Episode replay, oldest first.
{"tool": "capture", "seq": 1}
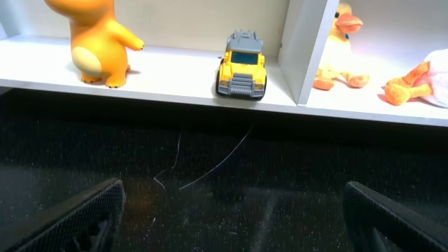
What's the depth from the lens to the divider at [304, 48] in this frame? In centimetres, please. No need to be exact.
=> 29
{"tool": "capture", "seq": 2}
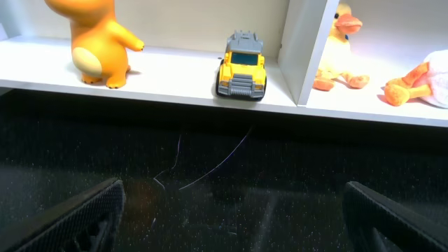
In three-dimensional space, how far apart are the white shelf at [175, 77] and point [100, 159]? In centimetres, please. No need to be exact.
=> 16
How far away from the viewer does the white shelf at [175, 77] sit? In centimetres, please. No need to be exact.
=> 34
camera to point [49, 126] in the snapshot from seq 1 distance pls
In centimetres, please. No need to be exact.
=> 37
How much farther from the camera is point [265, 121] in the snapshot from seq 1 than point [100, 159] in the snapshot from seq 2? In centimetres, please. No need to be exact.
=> 11
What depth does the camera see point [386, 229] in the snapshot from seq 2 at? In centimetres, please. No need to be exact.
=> 7
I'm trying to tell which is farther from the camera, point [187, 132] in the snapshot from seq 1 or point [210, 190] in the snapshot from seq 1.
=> point [187, 132] in the snapshot from seq 1
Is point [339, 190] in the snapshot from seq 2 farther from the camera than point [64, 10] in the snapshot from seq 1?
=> yes
